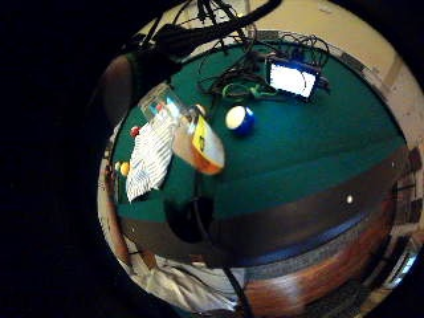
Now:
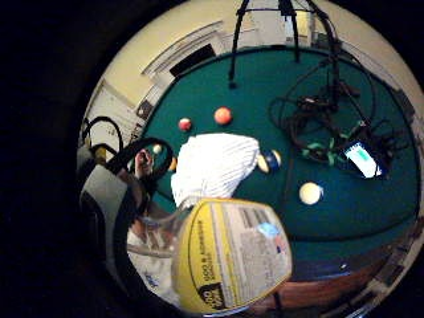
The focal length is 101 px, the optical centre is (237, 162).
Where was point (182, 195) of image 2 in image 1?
[130, 186]
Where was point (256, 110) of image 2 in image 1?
[186, 95]
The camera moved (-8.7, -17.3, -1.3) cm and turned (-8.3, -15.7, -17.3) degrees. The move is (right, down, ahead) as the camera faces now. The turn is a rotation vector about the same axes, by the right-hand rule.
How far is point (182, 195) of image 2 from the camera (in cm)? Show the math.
Same point in image 1: (130, 186)
Lens distortion: too large to triangulate
Estimated depth ~ 32.1 cm
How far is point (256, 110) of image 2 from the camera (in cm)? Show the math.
Same point in image 1: (186, 95)
Lens distortion: too large to triangulate
Estimated depth ~ 32.8 cm
